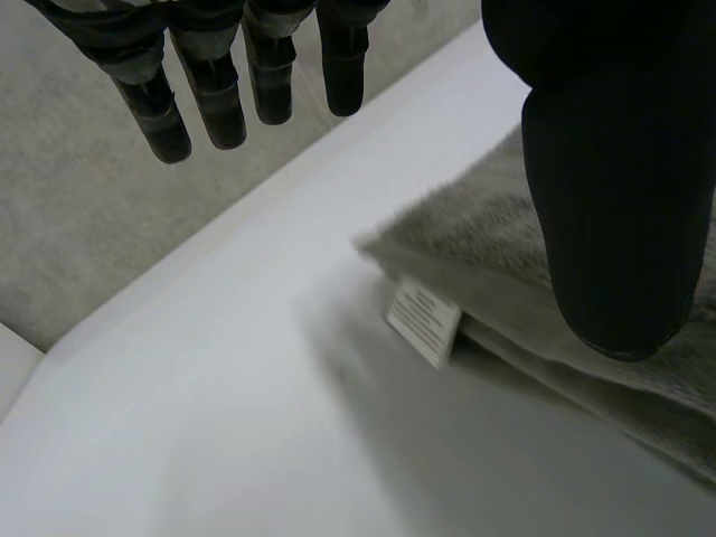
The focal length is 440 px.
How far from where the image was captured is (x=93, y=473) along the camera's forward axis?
12.86 inches

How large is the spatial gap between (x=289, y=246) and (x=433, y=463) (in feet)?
0.992

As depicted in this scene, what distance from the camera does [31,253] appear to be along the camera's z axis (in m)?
0.625

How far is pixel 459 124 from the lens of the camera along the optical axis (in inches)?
18.64

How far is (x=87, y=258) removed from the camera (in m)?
0.649

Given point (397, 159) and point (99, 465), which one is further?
point (397, 159)

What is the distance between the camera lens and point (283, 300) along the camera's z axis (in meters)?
0.372

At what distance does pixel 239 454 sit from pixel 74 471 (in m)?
0.187

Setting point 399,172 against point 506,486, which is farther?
point 399,172

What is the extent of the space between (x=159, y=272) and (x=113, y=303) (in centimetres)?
8.7

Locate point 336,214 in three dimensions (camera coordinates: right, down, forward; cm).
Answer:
(-2.4, -6.0, 45.3)

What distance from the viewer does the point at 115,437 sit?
1.147ft

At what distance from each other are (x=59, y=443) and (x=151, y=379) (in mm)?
102

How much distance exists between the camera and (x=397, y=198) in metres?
0.418

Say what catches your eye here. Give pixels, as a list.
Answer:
- white label (425, 320)

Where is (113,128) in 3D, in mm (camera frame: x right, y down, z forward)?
(-336, -197, 595)

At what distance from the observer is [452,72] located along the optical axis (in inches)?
23.44
